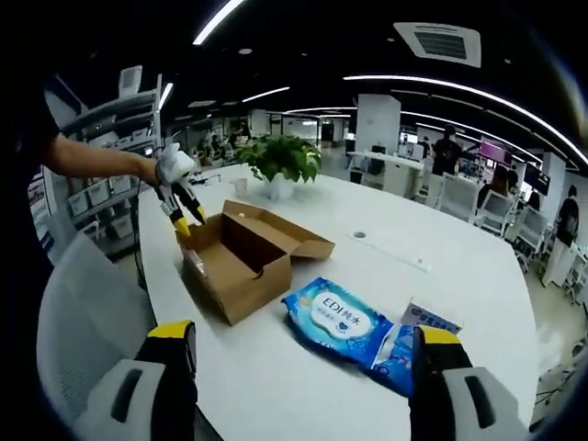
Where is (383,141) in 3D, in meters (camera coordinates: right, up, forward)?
(2.340, 2.735, 4.829)

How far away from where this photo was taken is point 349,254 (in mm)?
515

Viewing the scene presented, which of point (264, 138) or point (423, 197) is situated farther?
point (423, 197)

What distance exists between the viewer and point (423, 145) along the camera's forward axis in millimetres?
4417

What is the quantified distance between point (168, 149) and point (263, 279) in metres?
0.328

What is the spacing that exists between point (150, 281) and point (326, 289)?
0.444 metres

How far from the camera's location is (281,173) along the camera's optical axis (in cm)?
80.6

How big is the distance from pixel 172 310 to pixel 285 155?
0.680 m

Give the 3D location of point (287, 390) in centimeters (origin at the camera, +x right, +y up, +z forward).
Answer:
(-2.3, -22.3, 21.4)

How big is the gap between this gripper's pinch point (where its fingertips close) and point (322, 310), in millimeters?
197

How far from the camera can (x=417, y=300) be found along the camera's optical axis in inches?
14.22

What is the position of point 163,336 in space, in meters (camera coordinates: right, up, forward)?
(-0.073, -0.053, 0.073)

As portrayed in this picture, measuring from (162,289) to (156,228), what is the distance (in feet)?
1.322

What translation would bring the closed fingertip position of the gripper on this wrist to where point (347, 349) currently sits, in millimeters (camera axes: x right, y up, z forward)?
(55, -112, 120)

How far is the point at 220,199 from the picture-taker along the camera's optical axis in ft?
2.931

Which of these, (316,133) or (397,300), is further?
(316,133)

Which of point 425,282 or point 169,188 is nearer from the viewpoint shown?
point 169,188

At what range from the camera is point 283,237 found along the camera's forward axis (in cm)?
53.3

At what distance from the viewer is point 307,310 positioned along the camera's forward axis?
12.34 inches

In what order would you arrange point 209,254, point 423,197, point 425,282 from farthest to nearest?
point 423,197
point 209,254
point 425,282

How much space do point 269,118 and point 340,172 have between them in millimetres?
3144

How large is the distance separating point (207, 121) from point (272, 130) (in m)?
2.241

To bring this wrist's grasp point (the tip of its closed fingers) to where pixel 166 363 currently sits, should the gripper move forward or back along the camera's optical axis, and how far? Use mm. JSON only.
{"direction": "back", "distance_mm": 73}

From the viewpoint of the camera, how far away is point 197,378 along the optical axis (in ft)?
0.689

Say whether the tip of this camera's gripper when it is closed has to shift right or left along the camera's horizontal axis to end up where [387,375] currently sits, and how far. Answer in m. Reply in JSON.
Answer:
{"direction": "right", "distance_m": 0.111}

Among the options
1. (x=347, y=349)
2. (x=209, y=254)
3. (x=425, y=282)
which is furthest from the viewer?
(x=209, y=254)

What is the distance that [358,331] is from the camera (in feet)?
0.904
